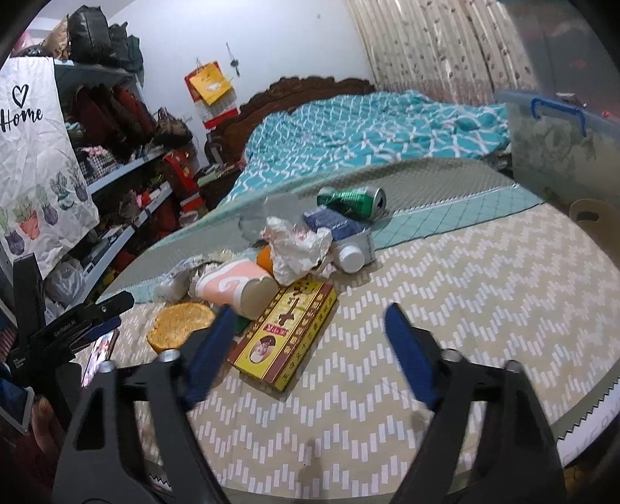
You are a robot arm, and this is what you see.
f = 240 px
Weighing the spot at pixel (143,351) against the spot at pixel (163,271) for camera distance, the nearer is the spot at pixel (143,351).
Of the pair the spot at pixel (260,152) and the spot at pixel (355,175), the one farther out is the spot at pixel (260,152).
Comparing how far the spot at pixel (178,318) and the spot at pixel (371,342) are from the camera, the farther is the spot at pixel (178,318).
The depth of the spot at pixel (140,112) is 1364 millimetres.
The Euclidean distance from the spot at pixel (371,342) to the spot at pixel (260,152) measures 1786 millimetres.
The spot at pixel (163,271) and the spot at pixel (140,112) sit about 1811 millimetres from each other.
